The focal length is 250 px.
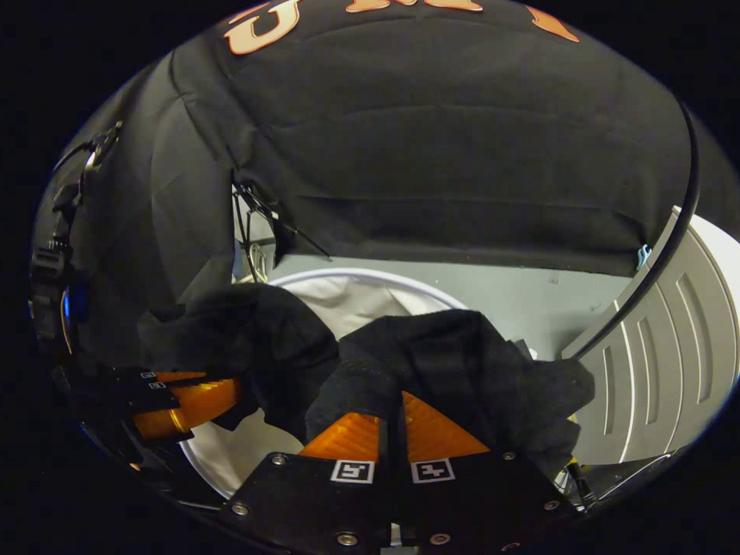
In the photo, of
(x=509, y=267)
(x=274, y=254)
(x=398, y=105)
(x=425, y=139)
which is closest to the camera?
(x=398, y=105)

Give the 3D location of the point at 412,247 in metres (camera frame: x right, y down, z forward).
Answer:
(0.172, -0.141, 0.981)

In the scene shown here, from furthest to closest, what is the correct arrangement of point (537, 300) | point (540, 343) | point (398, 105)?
point (537, 300), point (540, 343), point (398, 105)

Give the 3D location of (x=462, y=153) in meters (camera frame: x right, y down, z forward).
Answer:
(0.270, -0.428, 0.612)

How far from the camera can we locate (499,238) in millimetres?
859

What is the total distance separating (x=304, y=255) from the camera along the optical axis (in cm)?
111.3

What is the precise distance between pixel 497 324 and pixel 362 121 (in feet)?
2.94

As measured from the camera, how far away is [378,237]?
3.265 ft

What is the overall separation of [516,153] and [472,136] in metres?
0.15

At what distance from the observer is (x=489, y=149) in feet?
1.88

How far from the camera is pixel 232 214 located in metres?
0.84

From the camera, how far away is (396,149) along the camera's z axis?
2.165 feet

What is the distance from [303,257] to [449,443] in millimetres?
1101

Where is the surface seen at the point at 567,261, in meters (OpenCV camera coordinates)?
(0.853, -0.086, 0.812)

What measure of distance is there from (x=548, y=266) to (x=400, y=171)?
0.77 meters

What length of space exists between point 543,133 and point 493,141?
16.7cm

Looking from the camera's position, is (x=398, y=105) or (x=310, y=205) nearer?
(x=398, y=105)

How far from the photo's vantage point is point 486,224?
82.2 cm

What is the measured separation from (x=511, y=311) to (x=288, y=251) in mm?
1007

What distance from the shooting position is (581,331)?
26.35 inches

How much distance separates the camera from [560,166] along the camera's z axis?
522mm

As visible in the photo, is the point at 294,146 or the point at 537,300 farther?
the point at 537,300

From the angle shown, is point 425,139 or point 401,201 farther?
point 401,201
